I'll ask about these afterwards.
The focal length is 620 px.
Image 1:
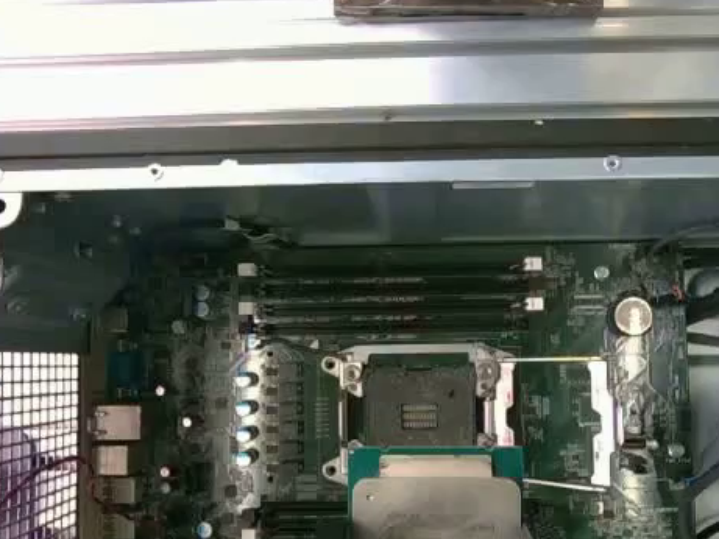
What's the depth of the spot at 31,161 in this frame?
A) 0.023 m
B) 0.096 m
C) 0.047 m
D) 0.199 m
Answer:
D
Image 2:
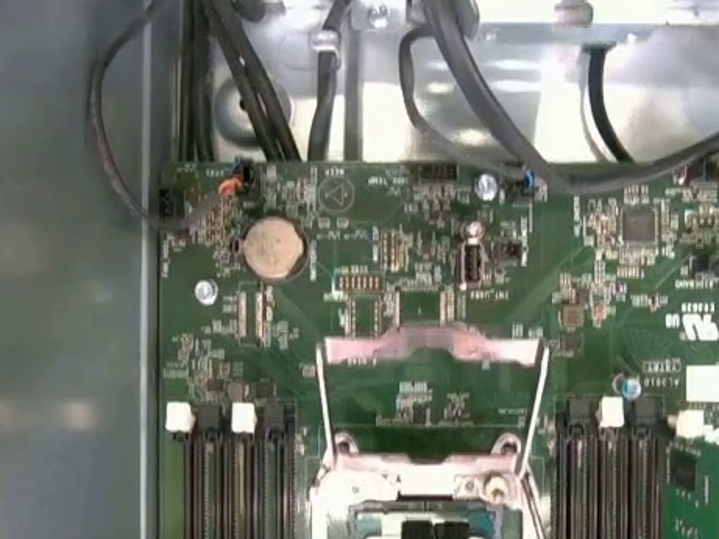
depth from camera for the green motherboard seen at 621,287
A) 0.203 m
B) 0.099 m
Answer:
A
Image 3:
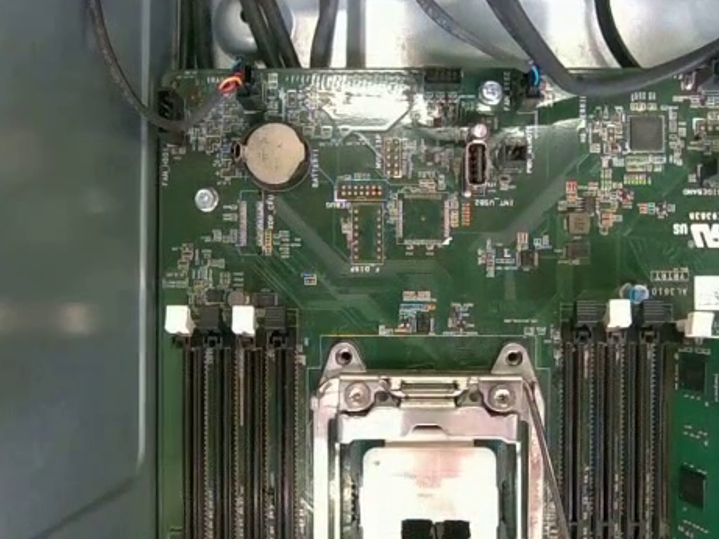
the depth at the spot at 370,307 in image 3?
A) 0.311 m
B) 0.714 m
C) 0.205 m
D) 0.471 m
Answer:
C
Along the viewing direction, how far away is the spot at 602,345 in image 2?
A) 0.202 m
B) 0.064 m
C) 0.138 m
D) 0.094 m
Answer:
A
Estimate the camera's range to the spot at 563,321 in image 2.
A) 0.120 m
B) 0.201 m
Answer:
B
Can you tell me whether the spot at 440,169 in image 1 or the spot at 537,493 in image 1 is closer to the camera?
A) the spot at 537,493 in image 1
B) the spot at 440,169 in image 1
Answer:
B
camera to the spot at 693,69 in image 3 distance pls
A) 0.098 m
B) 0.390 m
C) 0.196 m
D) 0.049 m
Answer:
C
